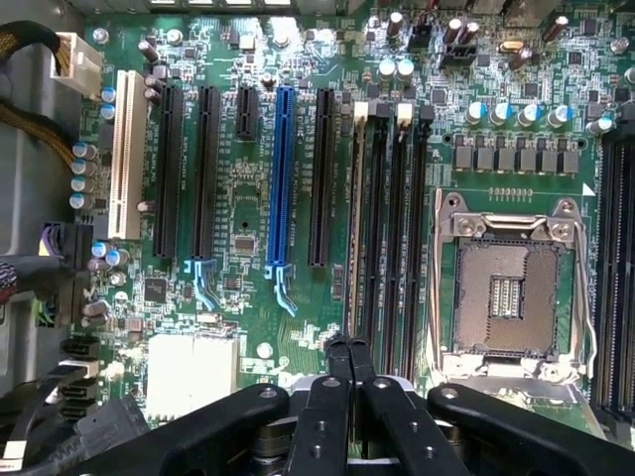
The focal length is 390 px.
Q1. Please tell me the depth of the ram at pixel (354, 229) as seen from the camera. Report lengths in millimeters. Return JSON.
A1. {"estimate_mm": 198}

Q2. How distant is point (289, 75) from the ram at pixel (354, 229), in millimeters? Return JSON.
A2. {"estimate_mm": 88}

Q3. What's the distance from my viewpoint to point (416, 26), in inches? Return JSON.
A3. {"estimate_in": 7.2}

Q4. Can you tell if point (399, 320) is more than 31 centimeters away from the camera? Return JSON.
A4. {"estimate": false}

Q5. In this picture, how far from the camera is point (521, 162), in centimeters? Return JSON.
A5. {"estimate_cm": 18.9}

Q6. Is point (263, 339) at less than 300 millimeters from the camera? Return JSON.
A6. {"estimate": true}

